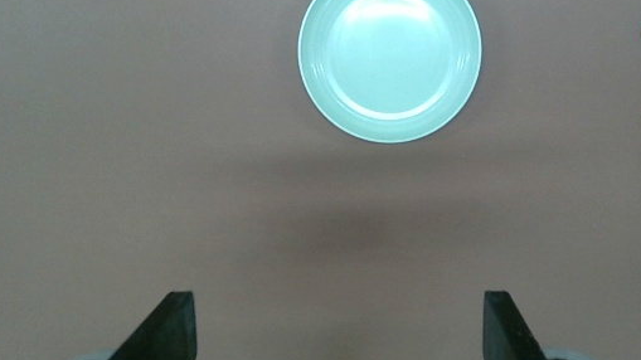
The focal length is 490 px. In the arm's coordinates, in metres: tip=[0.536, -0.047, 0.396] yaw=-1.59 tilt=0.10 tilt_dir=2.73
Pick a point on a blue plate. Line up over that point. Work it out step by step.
Blue plate: pixel (388, 42)
Spot straight below the gripper: (375, 111)
Error right in the image ~ 0.017 m
Error up in the image ~ 0.077 m
Image right, in the arm's axes = (cos(yaw), sin(yaw)) = (cos(-1.59), sin(-1.59)) = (-0.019, -1.000)
Image up, in the arm's axes = (-sin(yaw), cos(yaw)) = (1.000, -0.019)
Move = error right * image right + error up * image up = 0.017 * (-0.019, -1.000) + 0.077 * (1.000, -0.019) = (0.077, -0.018) m
Goal = tip + move = (0.536, -0.047) + (0.077, -0.018) = (0.613, -0.065) m
Distance to move = sqrt(0.077**2 + (-0.018)**2) = 0.079 m
Lined up before the move (within 0.02 m)? 0.079 >= 0.02, so no
